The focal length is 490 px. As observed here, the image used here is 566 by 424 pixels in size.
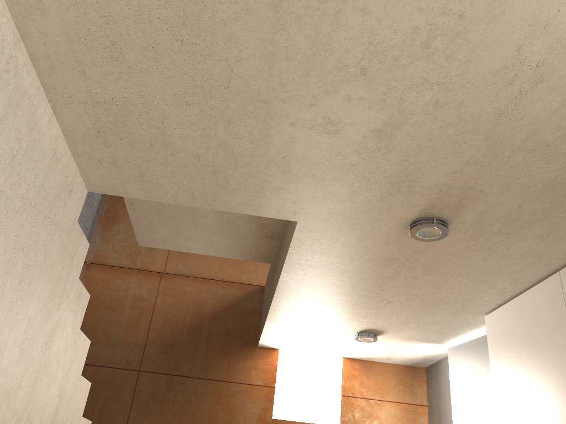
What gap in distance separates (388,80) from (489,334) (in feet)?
7.33

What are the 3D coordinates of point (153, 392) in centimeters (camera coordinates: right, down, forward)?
(-112, 156, 424)

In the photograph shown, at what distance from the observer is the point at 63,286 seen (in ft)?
7.10

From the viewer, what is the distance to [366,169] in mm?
1932

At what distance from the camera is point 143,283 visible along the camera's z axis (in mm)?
4689

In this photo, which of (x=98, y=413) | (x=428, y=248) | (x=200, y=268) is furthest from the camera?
(x=200, y=268)

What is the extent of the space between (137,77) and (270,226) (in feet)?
5.32

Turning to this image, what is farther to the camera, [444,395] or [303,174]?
[444,395]

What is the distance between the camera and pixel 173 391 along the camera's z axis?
14.0 feet

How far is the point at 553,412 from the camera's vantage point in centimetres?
241

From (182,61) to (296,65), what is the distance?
357 mm

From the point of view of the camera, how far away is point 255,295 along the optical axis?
4.77m

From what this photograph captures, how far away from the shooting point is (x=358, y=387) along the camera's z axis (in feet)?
14.7

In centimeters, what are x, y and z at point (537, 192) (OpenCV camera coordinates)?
(102, -8, 196)

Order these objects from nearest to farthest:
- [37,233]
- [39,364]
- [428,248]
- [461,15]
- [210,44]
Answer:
1. [461,15]
2. [210,44]
3. [37,233]
4. [39,364]
5. [428,248]

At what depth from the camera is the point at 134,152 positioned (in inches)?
78.2

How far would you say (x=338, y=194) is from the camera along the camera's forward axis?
6.92 feet

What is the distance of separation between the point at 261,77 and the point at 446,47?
56 centimetres

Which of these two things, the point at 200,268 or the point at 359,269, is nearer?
the point at 359,269

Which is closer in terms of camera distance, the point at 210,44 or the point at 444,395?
the point at 210,44

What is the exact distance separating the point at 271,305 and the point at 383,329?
3.02ft

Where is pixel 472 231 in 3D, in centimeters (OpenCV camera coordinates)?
(88, 9, 228)

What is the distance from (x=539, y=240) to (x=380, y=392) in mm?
2668
